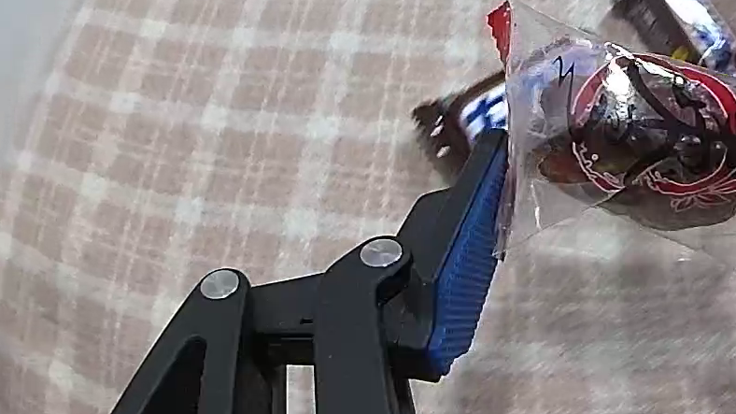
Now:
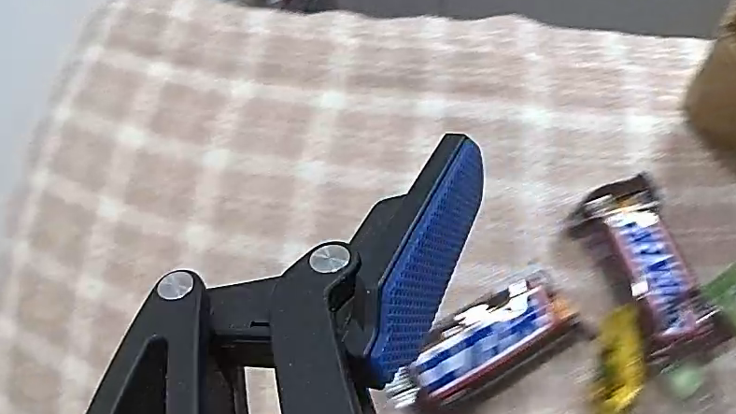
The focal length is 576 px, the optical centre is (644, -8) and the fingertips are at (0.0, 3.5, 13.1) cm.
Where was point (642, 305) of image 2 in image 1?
[692, 57]
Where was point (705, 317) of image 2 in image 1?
out of view
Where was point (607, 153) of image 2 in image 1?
out of view
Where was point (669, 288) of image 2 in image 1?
[719, 49]
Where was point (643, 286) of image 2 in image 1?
[693, 45]
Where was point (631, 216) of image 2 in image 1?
out of view
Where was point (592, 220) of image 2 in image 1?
out of view
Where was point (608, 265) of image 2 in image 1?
[658, 27]
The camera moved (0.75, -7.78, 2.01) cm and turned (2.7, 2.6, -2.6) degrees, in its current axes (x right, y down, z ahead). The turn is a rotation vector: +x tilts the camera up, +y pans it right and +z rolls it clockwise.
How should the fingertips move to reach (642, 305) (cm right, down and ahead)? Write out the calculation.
Match in image 1: (692, 57)
Lens distortion: too large to triangulate
Depth ~ 18.3 cm
Right of the camera ~ -0.1 cm
Down from the camera ~ 11.1 cm
From the fingertips = (right, down, depth) - fingertips = (-0.1, 11.1, 18.3) - (0.0, 3.5, 13.1) = (-0.1, 7.6, 5.2) cm
Would the fingertips close on that exact spot? no
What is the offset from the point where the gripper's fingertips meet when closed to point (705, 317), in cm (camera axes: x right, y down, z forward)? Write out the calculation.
Match in image 1: out of view, so can't triangulate
Depth ~ 18.9 cm
Right of the camera ~ 2.3 cm
Down from the camera ~ 12.1 cm
From the fingertips = (right, down, depth) - fingertips = (2.3, 12.1, 18.9) - (0.0, 3.5, 13.1) = (2.3, 8.6, 5.8) cm
Would the fingertips close on that exact spot? no
